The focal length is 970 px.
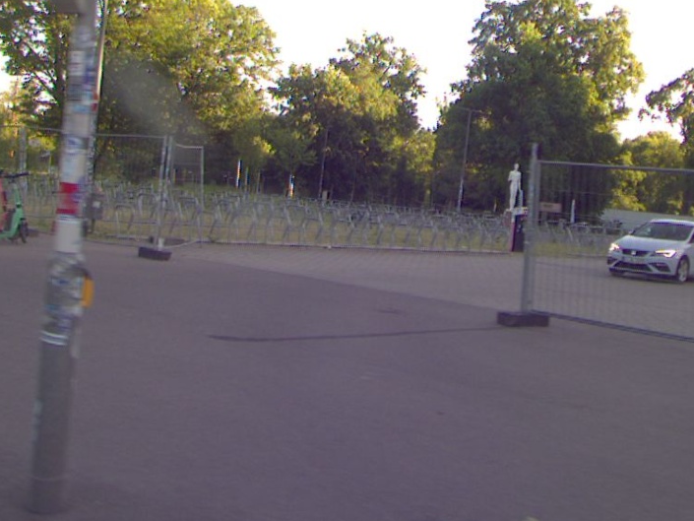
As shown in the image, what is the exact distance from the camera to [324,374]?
821cm

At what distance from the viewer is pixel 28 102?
48639 mm

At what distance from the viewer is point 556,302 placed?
15.6 meters

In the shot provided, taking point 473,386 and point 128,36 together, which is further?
point 128,36

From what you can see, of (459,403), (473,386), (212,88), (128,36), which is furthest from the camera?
(212,88)

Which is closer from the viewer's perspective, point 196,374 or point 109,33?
point 196,374

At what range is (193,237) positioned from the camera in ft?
77.0

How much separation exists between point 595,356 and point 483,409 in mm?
3413

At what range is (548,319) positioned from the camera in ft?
39.8

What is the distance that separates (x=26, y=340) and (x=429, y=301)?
21.7ft

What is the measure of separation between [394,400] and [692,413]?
2485mm

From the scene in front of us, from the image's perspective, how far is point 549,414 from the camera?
24.1 feet

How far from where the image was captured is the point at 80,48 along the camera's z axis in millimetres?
4335

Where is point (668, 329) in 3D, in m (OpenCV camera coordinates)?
(4.37, 0.90, 13.10)

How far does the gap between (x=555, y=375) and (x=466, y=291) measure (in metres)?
7.42

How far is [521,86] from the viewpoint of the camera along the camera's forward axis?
69.7m

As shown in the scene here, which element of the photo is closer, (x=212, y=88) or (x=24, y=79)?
(x=24, y=79)

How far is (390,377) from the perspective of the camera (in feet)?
27.5

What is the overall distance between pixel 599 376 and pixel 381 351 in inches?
82.4

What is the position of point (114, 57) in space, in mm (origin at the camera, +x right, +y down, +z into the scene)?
(-11134, -9379, 46641)

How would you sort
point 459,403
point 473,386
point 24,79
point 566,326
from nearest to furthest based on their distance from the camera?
1. point 459,403
2. point 473,386
3. point 566,326
4. point 24,79

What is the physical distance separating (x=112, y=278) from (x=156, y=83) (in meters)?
36.9

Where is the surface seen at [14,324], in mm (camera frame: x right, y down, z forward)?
(-3187, 587, 9429)
